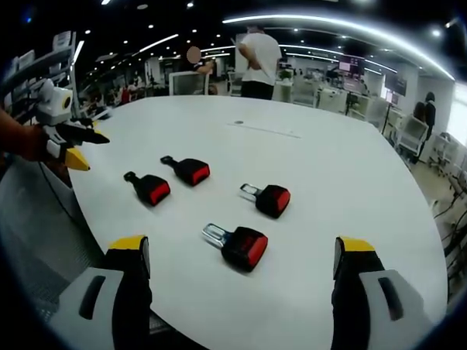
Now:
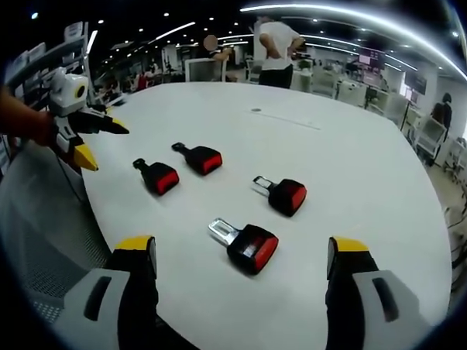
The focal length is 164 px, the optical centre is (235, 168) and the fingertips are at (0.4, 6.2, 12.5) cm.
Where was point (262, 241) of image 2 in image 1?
[253, 240]
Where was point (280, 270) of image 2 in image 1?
[272, 267]
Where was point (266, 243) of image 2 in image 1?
[256, 242]
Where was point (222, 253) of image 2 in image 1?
[216, 255]
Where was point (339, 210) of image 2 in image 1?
[323, 210]
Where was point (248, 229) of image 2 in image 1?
[239, 231]
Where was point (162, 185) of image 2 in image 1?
[154, 196]
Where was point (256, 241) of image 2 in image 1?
[248, 240]
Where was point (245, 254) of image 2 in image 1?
[238, 253]
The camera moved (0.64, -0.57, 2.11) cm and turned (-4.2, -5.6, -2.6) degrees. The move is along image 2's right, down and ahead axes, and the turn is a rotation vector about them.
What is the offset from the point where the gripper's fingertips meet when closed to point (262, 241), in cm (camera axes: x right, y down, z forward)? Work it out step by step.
In image 1: (253, 240)
Lens distortion: small
With the camera's turn undone = (253, 240) rotated by (4.2, 5.6, 2.6) degrees = (266, 228)
Parallax in y = 228 − 241 = -13 px
Pixels from centre = 228 − 168 = 60 px
Depth = (focal length × move down − pixels from centre × move ahead) / parallax = (164 × (-0.57) − 60 × 2.11) / (-13) = (-93.48 − 126.6) / (-13) = -220.08 / (-13) = 16.9 cm
Right of the camera ≈ 3.1 cm
Down from the camera ≈ 8.1 cm
Offset = (right, down, depth) − fingertips = (3.1, 8.1, 16.9) − (0.4, 6.2, 12.5) = (2.7, 1.9, 4.4) cm
Between the fingers? no
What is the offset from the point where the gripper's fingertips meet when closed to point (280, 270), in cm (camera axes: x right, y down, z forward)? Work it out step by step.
In image 1: (272, 267)
Lens distortion: too large to triangulate
Depth ≈ 16.4 cm
Right of the camera ≈ 5.4 cm
Down from the camera ≈ 12.2 cm
Offset = (right, down, depth) − fingertips = (5.4, 12.2, 16.4) − (0.4, 6.2, 12.5) = (5.0, 6.0, 3.9) cm
Between the fingers? no
